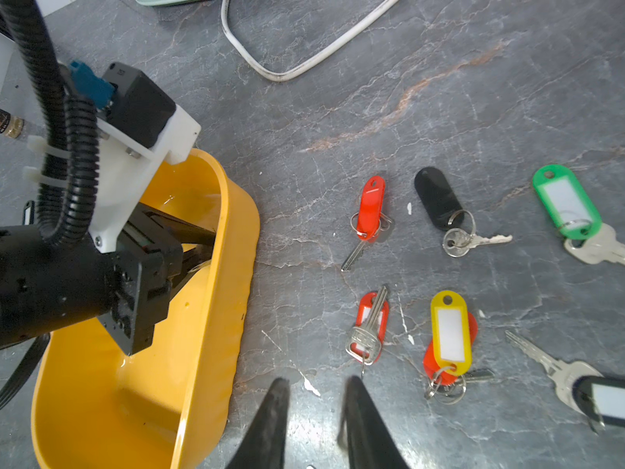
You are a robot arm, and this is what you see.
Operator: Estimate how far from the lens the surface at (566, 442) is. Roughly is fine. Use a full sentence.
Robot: The surface at (566, 442) sits 15 cm from the camera.
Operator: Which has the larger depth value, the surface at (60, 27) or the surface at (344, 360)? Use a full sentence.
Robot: Out of the surface at (60, 27) and the surface at (344, 360), the one further from the camera is the surface at (60, 27).
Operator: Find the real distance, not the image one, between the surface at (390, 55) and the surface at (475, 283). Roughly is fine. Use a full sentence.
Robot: A straight line from the surface at (390, 55) to the surface at (475, 283) would be 19 cm long.
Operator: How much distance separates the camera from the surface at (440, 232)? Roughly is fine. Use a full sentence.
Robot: The camera depth at the surface at (440, 232) is 19 cm.
